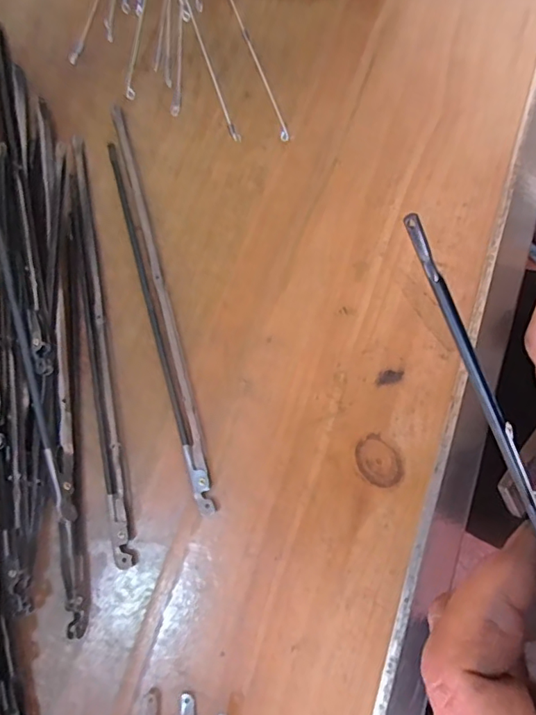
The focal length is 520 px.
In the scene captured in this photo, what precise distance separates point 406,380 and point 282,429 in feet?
0.179

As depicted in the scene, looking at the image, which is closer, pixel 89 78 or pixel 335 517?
pixel 335 517

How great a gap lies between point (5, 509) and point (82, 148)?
16.2 cm

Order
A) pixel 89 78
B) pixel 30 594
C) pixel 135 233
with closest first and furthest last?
pixel 30 594 → pixel 135 233 → pixel 89 78

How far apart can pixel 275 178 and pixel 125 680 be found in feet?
0.696

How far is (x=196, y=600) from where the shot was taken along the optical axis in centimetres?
19.3

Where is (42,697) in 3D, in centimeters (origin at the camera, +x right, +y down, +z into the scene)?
(-8.1, 12.2, 18.5)

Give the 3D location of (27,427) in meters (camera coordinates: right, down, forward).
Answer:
(-0.094, 0.027, 0.202)

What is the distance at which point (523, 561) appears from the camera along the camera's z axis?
0.429ft

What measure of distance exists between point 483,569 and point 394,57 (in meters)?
0.232

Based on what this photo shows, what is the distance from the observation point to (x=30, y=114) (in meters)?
0.245

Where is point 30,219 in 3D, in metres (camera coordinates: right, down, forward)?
(-0.104, -0.060, 0.226)

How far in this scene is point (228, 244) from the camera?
22.7 centimetres

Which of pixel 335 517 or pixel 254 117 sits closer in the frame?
pixel 335 517

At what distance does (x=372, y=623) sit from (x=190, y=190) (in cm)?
19.5

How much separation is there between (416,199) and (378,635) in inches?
7.11

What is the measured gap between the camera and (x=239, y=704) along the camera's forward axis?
18.4 centimetres

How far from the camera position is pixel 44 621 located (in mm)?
192

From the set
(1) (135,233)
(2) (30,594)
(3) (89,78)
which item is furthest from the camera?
(3) (89,78)

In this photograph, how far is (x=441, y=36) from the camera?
0.253m

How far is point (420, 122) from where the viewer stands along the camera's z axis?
24.3 cm

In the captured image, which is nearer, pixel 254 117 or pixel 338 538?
pixel 338 538

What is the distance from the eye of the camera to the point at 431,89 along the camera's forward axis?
0.247 meters
